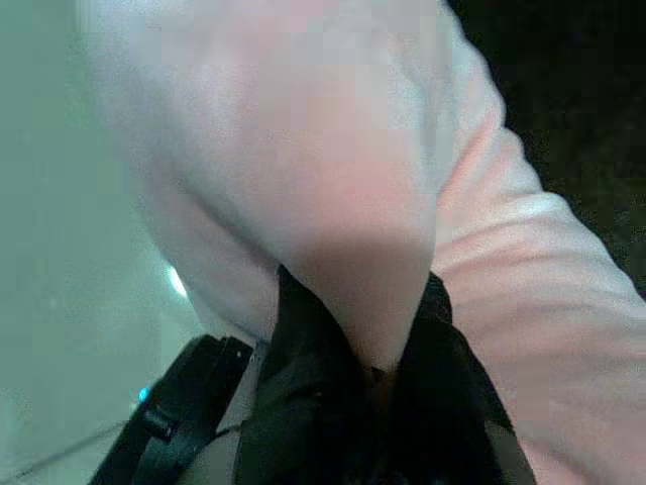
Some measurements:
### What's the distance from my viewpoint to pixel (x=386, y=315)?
~6.1cm

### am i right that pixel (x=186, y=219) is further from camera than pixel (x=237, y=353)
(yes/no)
yes

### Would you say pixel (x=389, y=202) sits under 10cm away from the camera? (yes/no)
yes

